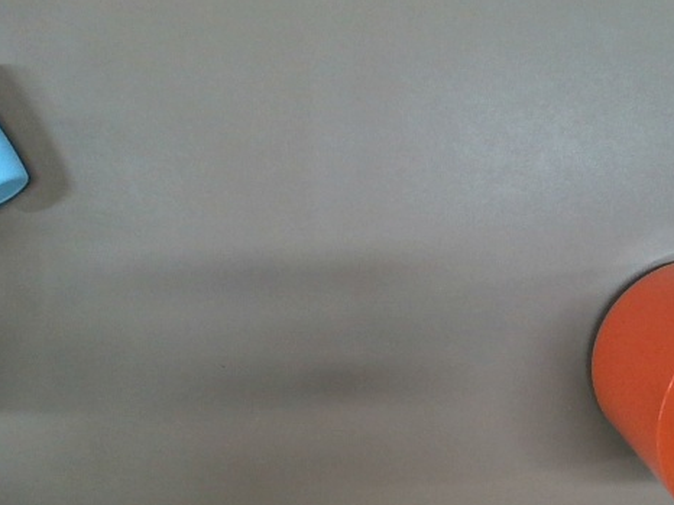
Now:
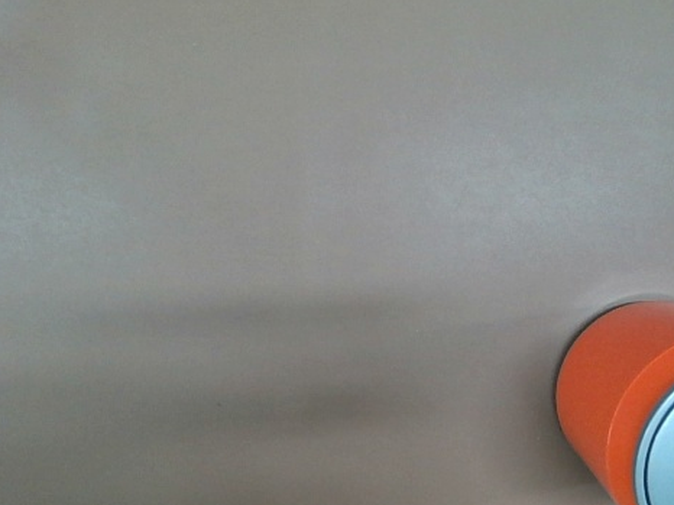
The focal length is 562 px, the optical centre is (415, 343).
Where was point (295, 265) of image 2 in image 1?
[305, 214]
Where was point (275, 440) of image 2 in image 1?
[284, 406]
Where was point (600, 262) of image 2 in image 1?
[647, 214]
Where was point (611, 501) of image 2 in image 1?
[652, 480]
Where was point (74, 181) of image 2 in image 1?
[59, 117]
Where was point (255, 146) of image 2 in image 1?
[260, 78]
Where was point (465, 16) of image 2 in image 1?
out of view
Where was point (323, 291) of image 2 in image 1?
[336, 244]
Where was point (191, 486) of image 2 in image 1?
[194, 454]
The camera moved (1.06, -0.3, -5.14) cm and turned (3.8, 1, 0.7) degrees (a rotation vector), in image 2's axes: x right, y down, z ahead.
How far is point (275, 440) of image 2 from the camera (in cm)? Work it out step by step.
Match in image 1: (284, 406)
Lens distortion: small
With the camera's turn undone = (284, 406) rotated by (-3.8, -1, -0.7) degrees = (273, 446)
Parallax in y = 446 - 440 = 6 px, too small to triangulate
Estimated depth ≈ 58.9 cm
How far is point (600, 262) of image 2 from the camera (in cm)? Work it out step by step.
Match in image 1: (647, 214)
Lens distortion: small
With the camera's turn undone = (647, 214) rotated by (-3.8, -1, -0.7) degrees = (631, 251)
Parallax in x = 631 - 600 = 31 px
Pixels from centre = 631 - 415 = 216 px
Depth = (focal length * move right - pixels from centre * move ahead) / parallax = (562 * 1.06 - 216 * (-5.14)) / 31 = (595.72 - (-1110.24)) / 31 = 1705.96 / 31 = 55.0 cm
